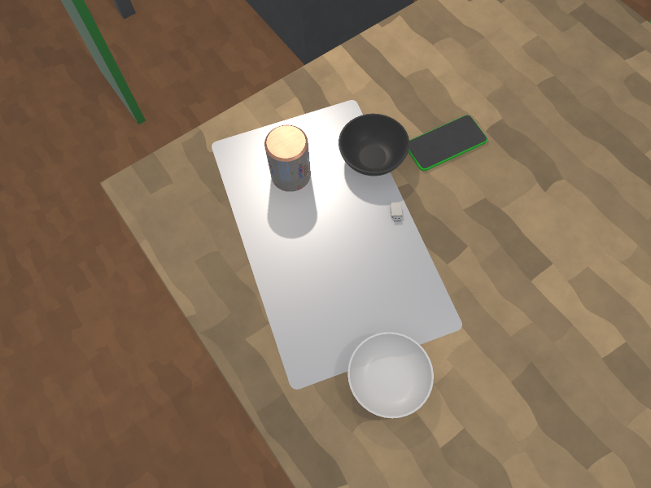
Does the bowl seen at (391, 375) have a width larger than 0.2m? Reply YES or NO.
=> NO.
I'd like the real length of the can seen at (288, 158), please. [m] Tell me briefly.
=> It measures roughly 0.123m.
Does the can seen at (288, 158) measure less than 0.2m from side to side? Reply YES or NO.
=> YES.
Please compare the phone seen at (446, 142) and the bowl seen at (391, 375) and say which is nearer to the camera. Tell me briefly.
=> The bowl is closer to the camera.
Report the point-to-point distance between the phone seen at (446, 142) and the bowl seen at (391, 375). [m] Tell me briefly.
=> Around 0.452m.
